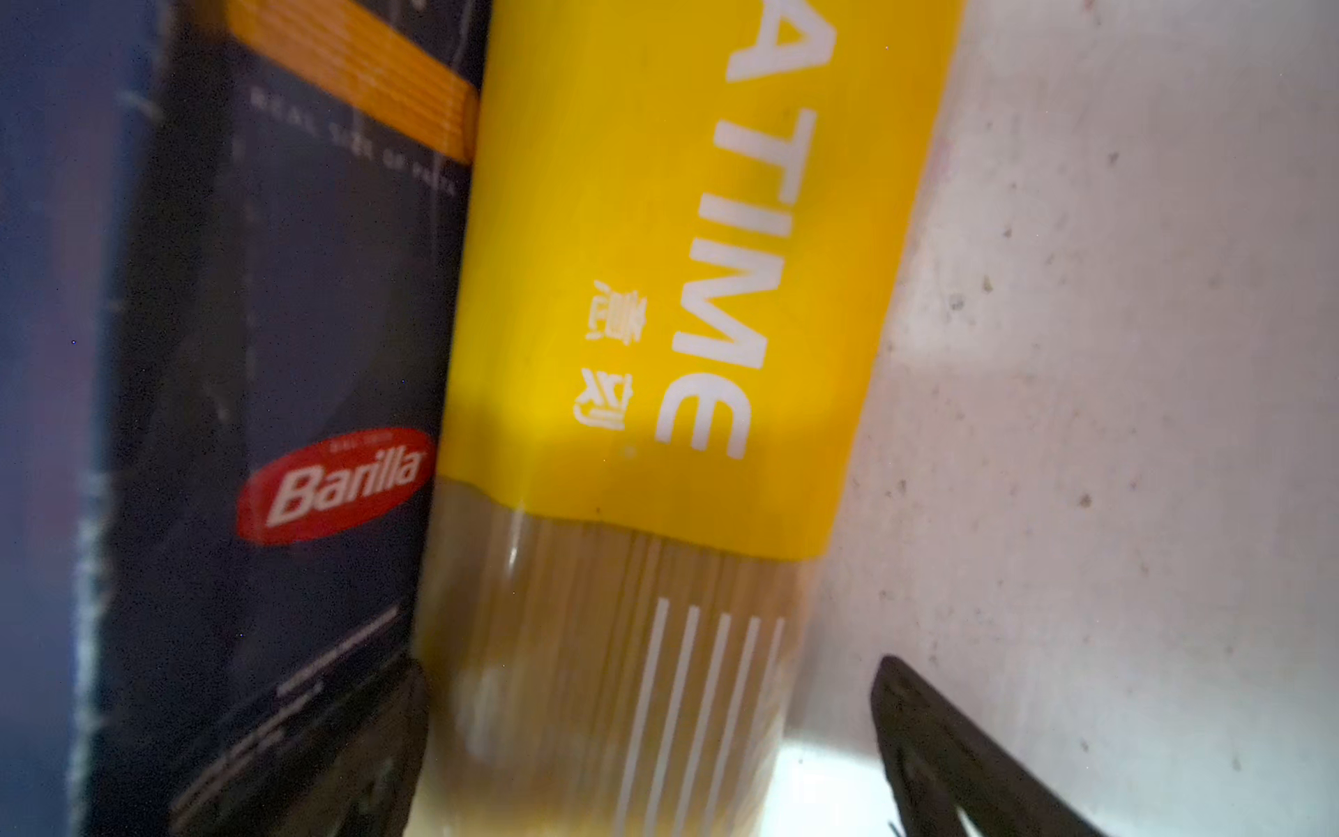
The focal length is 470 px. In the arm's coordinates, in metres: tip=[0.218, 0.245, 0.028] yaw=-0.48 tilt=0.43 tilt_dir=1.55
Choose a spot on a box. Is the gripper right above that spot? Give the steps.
Box: pixel (290, 363)
Spot straight below the gripper: (637, 684)
Gap right in the image ≈ -0.042 m
Gap up in the image ≈ 0.059 m
Image right, in the arm's axes = (cos(yaw), sin(yaw)) = (cos(-0.48), sin(-0.48)) = (0.887, -0.462)
Image up, in the arm's axes = (-sin(yaw), cos(yaw)) = (0.462, 0.887)
Move = gap right * image right + gap up * image up = -0.042 * (0.887, -0.462) + 0.059 * (0.462, 0.887) = (-0.010, 0.072) m
Goal = tip + move = (0.218, 0.245) + (-0.010, 0.072) = (0.208, 0.317) m
Length of the move = sqrt((-0.010)^2 + 0.072^2) = 0.073 m
Lined up (within 0.02 m)? 0.073 >= 0.02, so no
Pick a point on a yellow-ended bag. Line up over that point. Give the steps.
Yellow-ended bag: pixel (653, 290)
Spot straight below the gripper: (637, 684)
Gap right in the image ≈ 0.003 m
Gap up in the image ≈ 0.072 m
Image right, in the arm's axes = (cos(yaw), sin(yaw)) = (cos(-0.48), sin(-0.48)) = (0.887, -0.462)
Image up, in the arm's axes = (-sin(yaw), cos(yaw)) = (0.462, 0.887)
Move = gap right * image right + gap up * image up = 0.003 * (0.887, -0.462) + 0.072 * (0.462, 0.887) = (0.036, 0.062) m
Goal = tip + move = (0.218, 0.245) + (0.036, 0.062) = (0.254, 0.307) m
Length of the move = sqrt(0.036^2 + 0.062^2) = 0.072 m
Lined up to begin with (within 0.02 m)? 0.072 >= 0.02, so no
